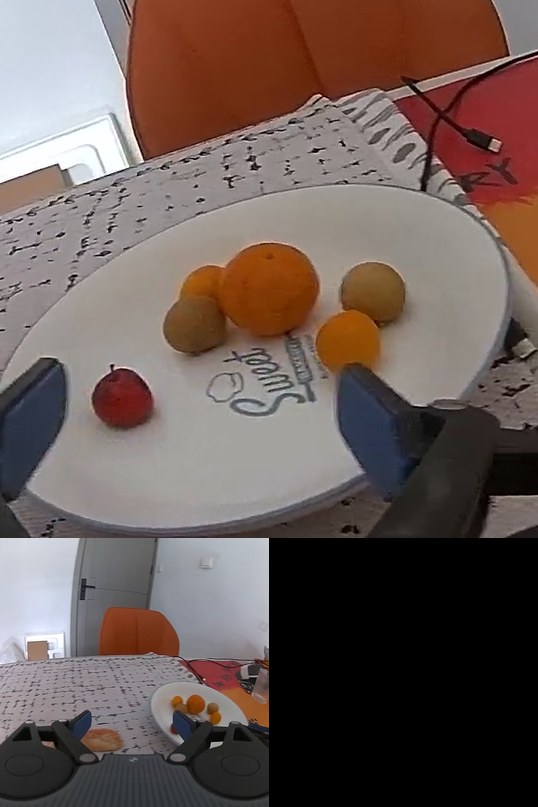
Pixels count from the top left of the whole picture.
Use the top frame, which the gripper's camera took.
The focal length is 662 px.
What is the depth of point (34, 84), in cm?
176.2
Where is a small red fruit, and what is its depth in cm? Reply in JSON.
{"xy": [123, 396], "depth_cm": 25.4}
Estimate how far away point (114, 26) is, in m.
1.695
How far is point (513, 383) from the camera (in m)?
0.209
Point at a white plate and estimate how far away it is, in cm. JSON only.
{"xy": [437, 242], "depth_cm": 25.7}
